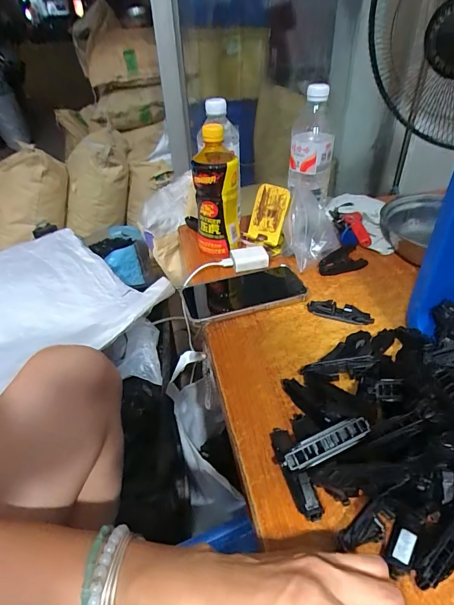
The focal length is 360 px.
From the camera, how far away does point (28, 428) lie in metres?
0.326

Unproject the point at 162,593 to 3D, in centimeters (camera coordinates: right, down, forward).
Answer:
(-4.0, 17.9, 22.3)

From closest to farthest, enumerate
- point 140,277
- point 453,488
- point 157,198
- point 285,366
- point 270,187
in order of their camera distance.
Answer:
1. point 453,488
2. point 285,366
3. point 270,187
4. point 157,198
5. point 140,277

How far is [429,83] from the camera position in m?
1.042

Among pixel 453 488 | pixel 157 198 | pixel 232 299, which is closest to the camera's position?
pixel 453 488

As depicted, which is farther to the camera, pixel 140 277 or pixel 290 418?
pixel 140 277

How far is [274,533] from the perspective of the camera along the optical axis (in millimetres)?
277

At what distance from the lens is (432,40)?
60.4 cm

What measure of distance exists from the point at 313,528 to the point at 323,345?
0.199m

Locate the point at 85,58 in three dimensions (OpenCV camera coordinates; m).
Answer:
(-0.746, -1.292, 1.921)

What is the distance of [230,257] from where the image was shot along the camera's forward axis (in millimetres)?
562

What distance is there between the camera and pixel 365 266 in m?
0.551

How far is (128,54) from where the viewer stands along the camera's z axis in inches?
60.68

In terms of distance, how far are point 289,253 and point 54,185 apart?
104.6 centimetres

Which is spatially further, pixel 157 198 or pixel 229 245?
pixel 157 198

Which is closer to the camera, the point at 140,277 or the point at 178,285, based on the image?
the point at 178,285

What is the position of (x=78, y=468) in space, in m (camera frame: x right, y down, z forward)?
(-0.137, 0.153, 0.335)

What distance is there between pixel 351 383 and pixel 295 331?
3.70 inches

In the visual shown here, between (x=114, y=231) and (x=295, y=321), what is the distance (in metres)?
0.814

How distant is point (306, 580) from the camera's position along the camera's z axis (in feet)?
0.655

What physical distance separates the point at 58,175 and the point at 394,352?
1.292 meters

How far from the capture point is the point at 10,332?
0.757 meters

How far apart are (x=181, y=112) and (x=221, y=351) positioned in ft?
3.376
